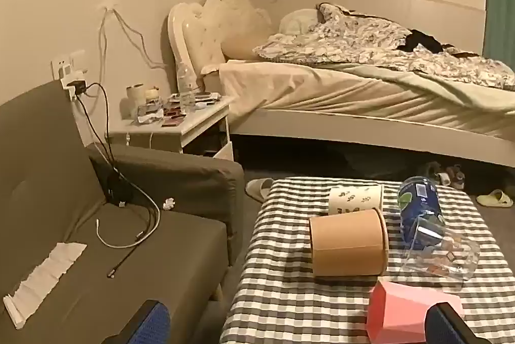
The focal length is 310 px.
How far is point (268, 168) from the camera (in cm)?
172.7
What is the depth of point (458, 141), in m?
1.314
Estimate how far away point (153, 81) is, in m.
1.290
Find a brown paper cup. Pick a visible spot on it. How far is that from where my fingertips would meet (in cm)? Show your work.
Where the fingertips would meet: pixel (295, 296), depth ≈ 13.1 cm
Brown paper cup: pixel (348, 244), depth ≈ 35.0 cm
Forward = object depth - fingertip depth = 35.0 - 13.1 = 21.9 cm
Right of the fingertips ≈ 6.0 cm
Down from the fingertips ≈ -0.2 cm
Straight-line distance = sqrt(forward^2 + right^2 + down^2) = sqrt(21.9^2 + 6.0^2 + (-0.2)^2) = 22.7 cm
